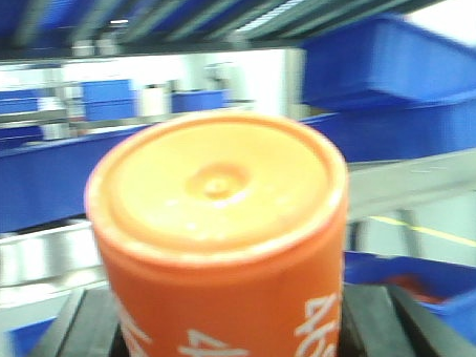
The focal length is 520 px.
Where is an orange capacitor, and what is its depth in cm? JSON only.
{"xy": [218, 291], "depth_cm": 7.6}
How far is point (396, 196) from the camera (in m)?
1.183
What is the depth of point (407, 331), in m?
0.095
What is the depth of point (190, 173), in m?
0.091
